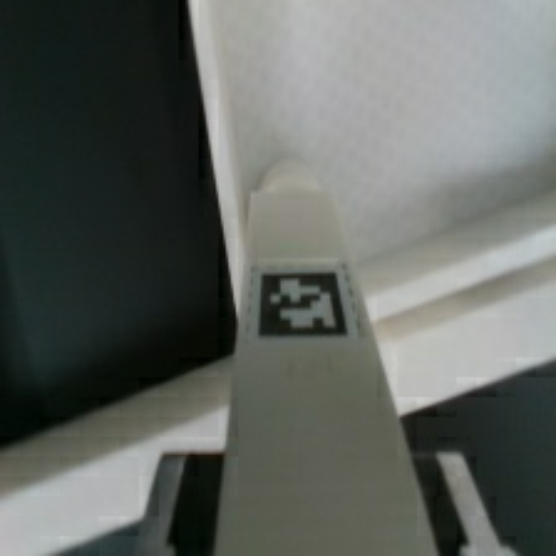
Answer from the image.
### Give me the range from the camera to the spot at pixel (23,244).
approximately 18.2 cm

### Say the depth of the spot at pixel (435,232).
approximately 18.5 cm

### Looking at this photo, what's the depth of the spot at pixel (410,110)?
approximately 17.5 cm

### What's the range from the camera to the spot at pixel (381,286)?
approximately 17.2 cm

